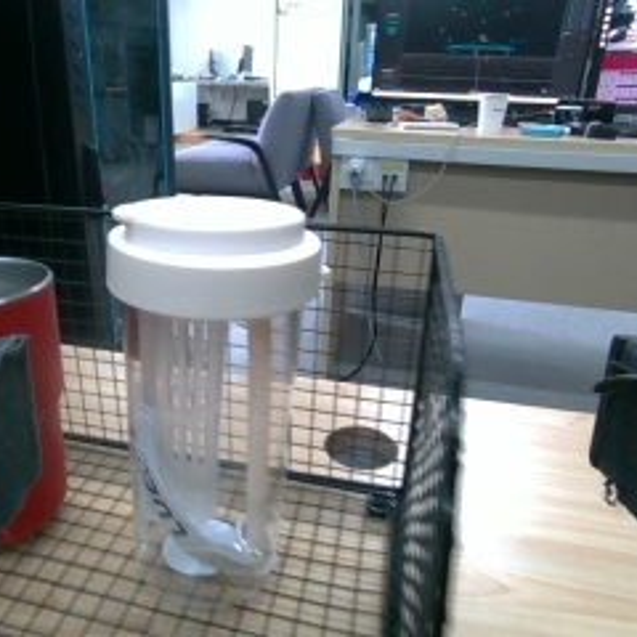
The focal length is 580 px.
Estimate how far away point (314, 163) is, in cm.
393.0
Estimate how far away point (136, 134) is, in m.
1.757
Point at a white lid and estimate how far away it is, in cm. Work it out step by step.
Position in the image: (213, 256)
Edge pixels: (107, 258), (319, 258)
Apparent span = 319 - 107 = 212 px
Physical span ≈ 7.9 cm
Depth = focal length × physical span / apparent span = 580 × 7.9 / 212 = 21.6 cm
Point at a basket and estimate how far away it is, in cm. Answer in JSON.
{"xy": [362, 582], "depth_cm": 28.7}
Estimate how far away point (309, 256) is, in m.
0.214
